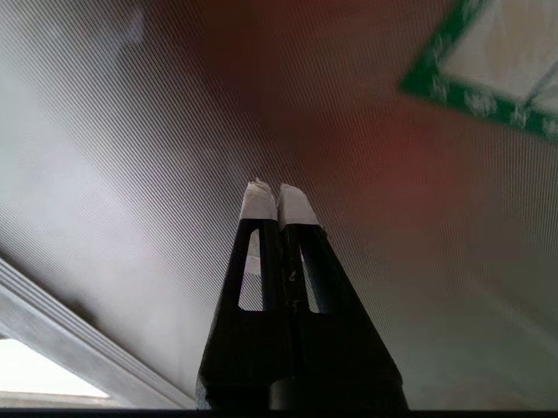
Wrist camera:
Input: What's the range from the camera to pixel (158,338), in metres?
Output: Approx. 1.045 m
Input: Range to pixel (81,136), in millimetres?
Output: Approx. 557 mm
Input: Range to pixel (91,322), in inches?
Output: Approx. 40.9 in
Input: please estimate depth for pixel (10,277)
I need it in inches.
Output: Approx. 33.6 in
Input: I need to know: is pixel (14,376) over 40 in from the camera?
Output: Yes
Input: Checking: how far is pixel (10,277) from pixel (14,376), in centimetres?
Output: Approx. 100.0 cm
